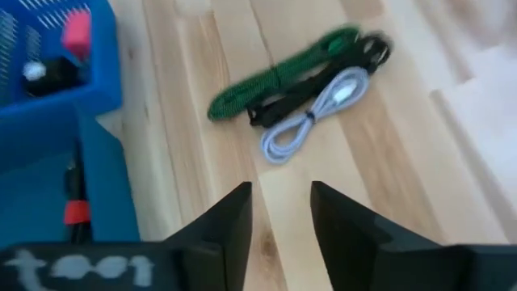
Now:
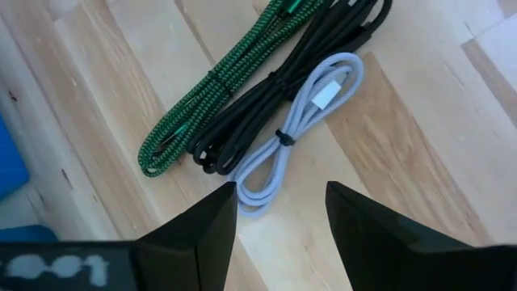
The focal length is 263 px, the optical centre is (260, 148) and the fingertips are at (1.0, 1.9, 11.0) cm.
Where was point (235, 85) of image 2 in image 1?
[286, 79]
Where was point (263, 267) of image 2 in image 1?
[272, 203]
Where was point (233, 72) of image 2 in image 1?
[286, 71]
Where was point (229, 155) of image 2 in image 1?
[272, 117]
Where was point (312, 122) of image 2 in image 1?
[329, 111]
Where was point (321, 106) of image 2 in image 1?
[337, 101]
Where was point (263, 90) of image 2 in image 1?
[303, 85]
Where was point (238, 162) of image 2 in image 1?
[275, 124]
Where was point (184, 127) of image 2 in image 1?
[244, 96]
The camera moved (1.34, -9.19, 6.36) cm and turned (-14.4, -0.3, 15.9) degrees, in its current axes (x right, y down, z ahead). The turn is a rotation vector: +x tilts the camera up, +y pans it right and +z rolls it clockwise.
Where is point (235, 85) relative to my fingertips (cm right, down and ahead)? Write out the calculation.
Same point in image 1: (286, 79)
Lens distortion: small
With the camera's turn undone = (286, 79) rotated by (14.4, 0.3, -15.9) degrees = (258, -3)
Parallax in y = -3 - 85 = -88 px
Pixels from centre = -3 - 148 = -151 px
Depth = (focal length * move down - pixels from centre * move ahead) / parallax = (263 * (-9.19) - (-151) * 6.36) / (-88) = (-2416.97 - (-960.36)) / (-88) = -1456.61 / (-88) = 16.6 cm
Right of the camera = (x - centre x) * depth / focal length = (235 - 260) * 16.6 / 263 = -1.6 cm
Down from the camera = (y - centre y) * depth / focal length = (85 - 148) * 16.6 / 263 = -4.0 cm
Offset = (right, down, depth) - fingertips = (-1.6, -4.0, 16.6) - (1.0, 1.9, 11.0) = (-2.6, -5.9, 5.6) cm
If I closed now, would that point be between the fingertips? no
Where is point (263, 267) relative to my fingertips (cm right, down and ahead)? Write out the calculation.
Same point in image 1: (272, 203)
Lens distortion: small
With the camera's turn undone = (272, 203) rotated by (14.4, 0.3, -15.9) degrees = (278, 131)
Parallax in y = 131 - 267 = -136 px
Pixels from centre = 131 - 148 = -17 px
Depth = (focal length * move down - pixels from centre * move ahead) / parallax = (263 * (-9.19) - (-17) * 6.36) / (-136) = (-2416.97 - (-108.12)) / (-136) = -2308.85 / (-136) = 17.0 cm
Right of the camera = (x - centre x) * depth / focal length = (263 - 260) * 17.0 / 263 = 0.2 cm
Down from the camera = (y - centre y) * depth / focal length = (267 - 148) * 17.0 / 263 = 7.7 cm
Offset = (right, down, depth) - fingertips = (0.2, 7.7, 17.0) - (1.0, 1.9, 11.0) = (-0.8, 5.8, 6.0) cm
If I closed now, would that point be between the fingertips? no
